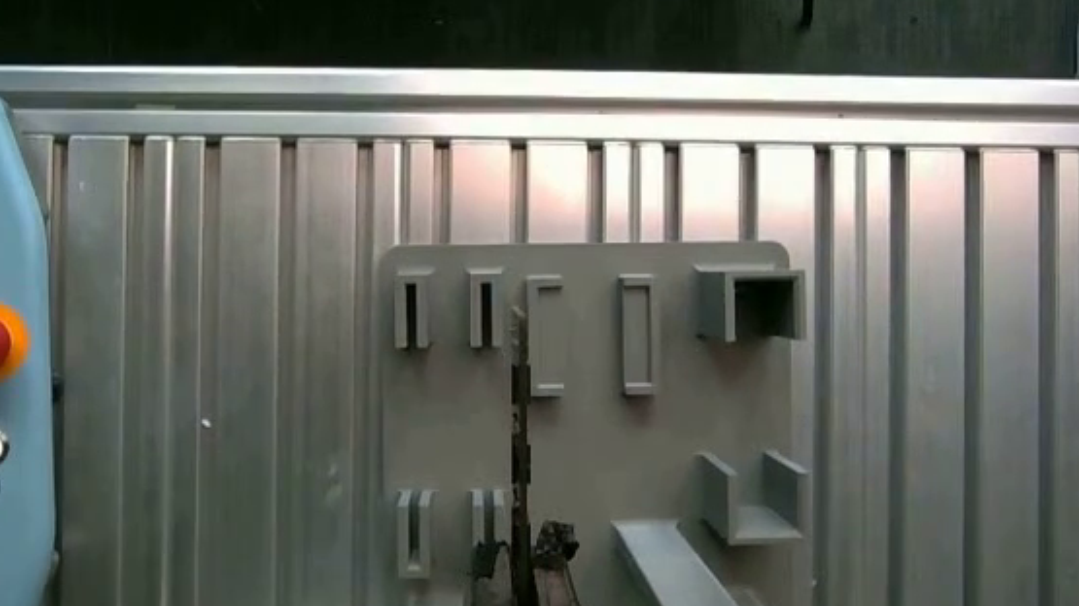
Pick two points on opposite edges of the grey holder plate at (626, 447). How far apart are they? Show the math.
Physical span ≈ 20.5 cm
Opposite edges: (383, 436), (787, 432)
Span in pixels = √((787 − 383)² + (436 − 432)²) = 404 px
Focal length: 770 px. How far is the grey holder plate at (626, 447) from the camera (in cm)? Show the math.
Distance from the camera = focal length × physical span ÷ span in pixels = 770 × 20.5 ÷ 404 = 39.1 cm
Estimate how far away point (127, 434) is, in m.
0.394
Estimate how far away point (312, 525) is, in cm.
39.4
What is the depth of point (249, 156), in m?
0.398
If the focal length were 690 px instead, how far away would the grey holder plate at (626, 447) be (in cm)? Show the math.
Distance from the camera = focal length × physical span ÷ span in pixels = 690 × 20.5 ÷ 404 = 35.0 cm
